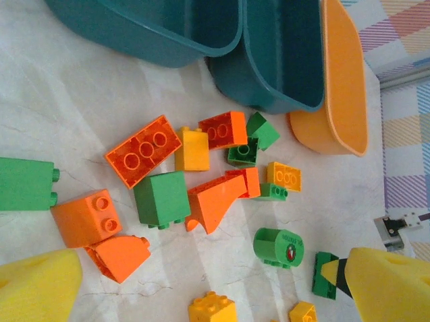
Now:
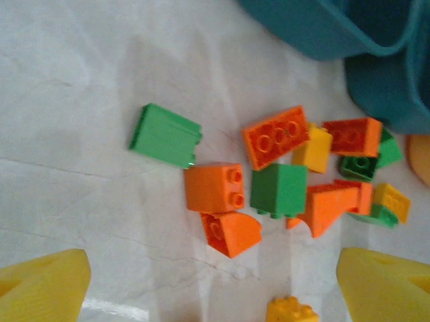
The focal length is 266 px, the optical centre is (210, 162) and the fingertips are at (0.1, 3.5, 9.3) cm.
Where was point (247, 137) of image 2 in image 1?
[110, 161]
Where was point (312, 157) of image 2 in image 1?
[190, 159]
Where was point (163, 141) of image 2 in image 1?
[10, 189]
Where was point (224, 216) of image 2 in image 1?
[101, 245]
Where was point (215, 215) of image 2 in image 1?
[92, 247]
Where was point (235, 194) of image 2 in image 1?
[106, 220]
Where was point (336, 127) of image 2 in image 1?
[209, 125]
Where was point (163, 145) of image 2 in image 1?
[10, 194]
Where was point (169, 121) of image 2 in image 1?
[12, 168]
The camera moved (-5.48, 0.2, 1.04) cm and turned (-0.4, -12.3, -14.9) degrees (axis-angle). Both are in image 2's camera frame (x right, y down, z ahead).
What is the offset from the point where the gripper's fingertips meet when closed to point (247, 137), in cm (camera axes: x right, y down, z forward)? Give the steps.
In image 1: (110, 161)
Lens distortion: small
With the camera's turn undone = (110, 161) rotated by (0.4, 12.3, 14.9) degrees = (174, 142)
Parallax in x = 174 - 247 = -73 px
Pixels from centre = 174 - 210 = -36 px
Depth = (focal length × move right - pixels from centre × move ahead) / parallax = (266 × (-5.48) - (-36) × 1.04) / (-73) = (-1457.68 - (-37.44)) / (-73) = -1420.24 / (-73) = 19.5 cm
Right of the camera = (x - centre x) × depth / focal length = (247 - 210) × 19.5 / 266 = 2.7 cm
Down from the camera = (y - centre y) × depth / focal length = (137 - 162) × 19.5 / 266 = -1.8 cm
From the fingertips = (right, down, depth) - fingertips = (2.7, -1.8, 19.5) - (0.1, 3.5, 9.3) = (2.6, -5.3, 10.2) cm
Is that point where the fingertips would close? no
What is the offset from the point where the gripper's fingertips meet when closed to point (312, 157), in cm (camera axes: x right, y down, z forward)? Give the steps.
In image 1: (190, 159)
Lens distortion: small
With the camera's turn undone = (190, 159) rotated by (0.4, 12.3, 14.9) degrees = (248, 159)
Parallax in x = 248 - 312 = -64 px
Pixels from centre = 248 - 210 = 38 px
Depth = (focal length × move right - pixels from centre × move ahead) / parallax = (266 × (-5.48) - 38 × 1.04) / (-64) = (-1457.68 - 39.52) / (-64) = -1497.2 / (-64) = 23.4 cm
Right of the camera = (x - centre x) × depth / focal length = (312 - 210) × 23.4 / 266 = 9.0 cm
Down from the camera = (y - centre y) × depth / focal length = (157 - 162) × 23.4 / 266 = -0.4 cm
From the fingertips = (right, down, depth) - fingertips = (9.0, -0.4, 23.4) - (0.1, 3.5, 9.3) = (8.9, -3.9, 14.1) cm
Is that point where the fingertips would close? no
